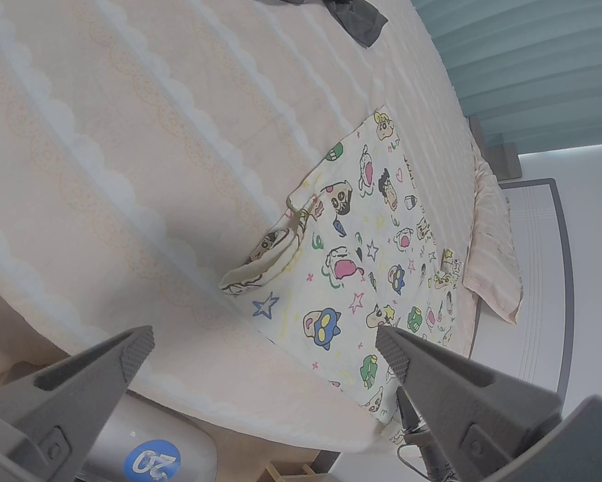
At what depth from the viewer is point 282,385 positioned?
204 mm

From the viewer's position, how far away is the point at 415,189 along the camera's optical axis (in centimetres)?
39.4

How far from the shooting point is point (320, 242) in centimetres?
21.0

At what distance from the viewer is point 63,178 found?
0.089m

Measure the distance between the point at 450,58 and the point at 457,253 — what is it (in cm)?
122.4

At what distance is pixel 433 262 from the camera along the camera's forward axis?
45.8 centimetres

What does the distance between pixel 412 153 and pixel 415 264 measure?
19.8cm

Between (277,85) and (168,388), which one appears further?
(277,85)

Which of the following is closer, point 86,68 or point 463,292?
point 86,68

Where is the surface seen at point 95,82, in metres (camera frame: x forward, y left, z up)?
(0.093, 0.126, 0.098)

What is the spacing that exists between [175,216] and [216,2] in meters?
0.208

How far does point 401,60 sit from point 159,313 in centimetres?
62.7

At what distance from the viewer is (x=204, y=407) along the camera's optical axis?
156mm

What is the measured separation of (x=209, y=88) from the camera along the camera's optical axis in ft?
0.492

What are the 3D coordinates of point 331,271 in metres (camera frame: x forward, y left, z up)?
(0.225, -0.028, -0.029)

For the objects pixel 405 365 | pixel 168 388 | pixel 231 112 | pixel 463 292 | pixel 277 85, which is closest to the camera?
pixel 405 365

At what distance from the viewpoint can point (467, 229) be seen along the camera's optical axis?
29.72 inches

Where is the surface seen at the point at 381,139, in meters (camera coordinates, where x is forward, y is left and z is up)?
(0.317, -0.119, 0.142)

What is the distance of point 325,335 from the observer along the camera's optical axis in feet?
0.770

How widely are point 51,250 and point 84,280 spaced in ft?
0.085

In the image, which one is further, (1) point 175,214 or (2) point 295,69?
(2) point 295,69

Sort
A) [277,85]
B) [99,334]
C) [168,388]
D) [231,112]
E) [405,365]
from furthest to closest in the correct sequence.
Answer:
[277,85]
[231,112]
[168,388]
[99,334]
[405,365]

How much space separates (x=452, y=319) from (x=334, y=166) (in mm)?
549
